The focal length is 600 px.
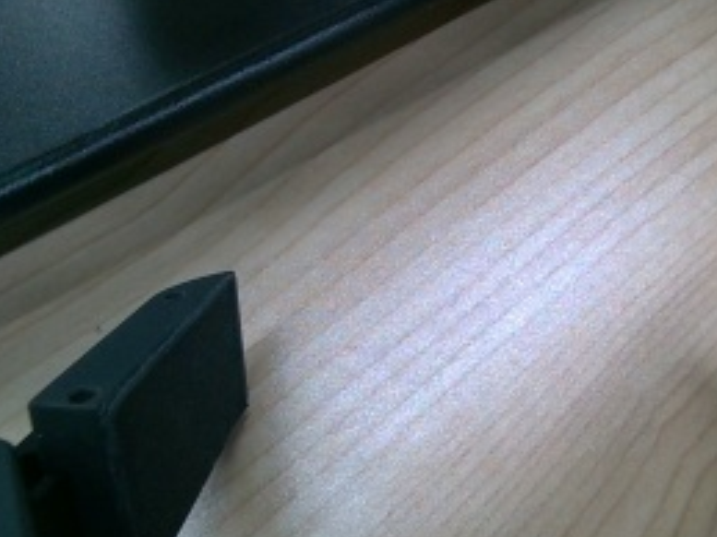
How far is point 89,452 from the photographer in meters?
0.062

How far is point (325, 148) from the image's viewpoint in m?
0.130

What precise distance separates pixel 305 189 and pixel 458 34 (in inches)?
2.29

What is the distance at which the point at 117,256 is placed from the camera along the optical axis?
0.121 meters

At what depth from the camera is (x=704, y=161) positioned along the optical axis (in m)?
0.119

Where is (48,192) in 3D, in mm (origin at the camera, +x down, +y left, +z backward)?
(-13, 52, -109)

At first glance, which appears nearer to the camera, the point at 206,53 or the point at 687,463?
the point at 687,463

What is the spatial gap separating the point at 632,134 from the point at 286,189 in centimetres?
7.5

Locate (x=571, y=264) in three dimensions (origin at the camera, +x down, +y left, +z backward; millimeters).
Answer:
(-1, -41, -110)

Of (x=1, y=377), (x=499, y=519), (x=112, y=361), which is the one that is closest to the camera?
(x=112, y=361)

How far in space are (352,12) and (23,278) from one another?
83mm

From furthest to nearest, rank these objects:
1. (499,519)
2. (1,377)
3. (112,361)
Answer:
(1,377), (499,519), (112,361)

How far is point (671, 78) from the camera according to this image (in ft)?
0.431

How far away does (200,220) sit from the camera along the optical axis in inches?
4.87

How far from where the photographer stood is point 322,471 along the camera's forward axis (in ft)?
0.317

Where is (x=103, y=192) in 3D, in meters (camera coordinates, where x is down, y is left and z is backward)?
(-0.016, 0.052, -0.130)

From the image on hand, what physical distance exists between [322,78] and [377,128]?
0.065 feet

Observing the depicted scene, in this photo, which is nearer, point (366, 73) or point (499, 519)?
point (499, 519)

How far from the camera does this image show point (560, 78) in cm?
13.4

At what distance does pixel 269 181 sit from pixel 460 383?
2.28 inches

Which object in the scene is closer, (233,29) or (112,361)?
(112,361)

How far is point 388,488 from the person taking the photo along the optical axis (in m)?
0.094

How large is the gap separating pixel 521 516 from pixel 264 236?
69 mm
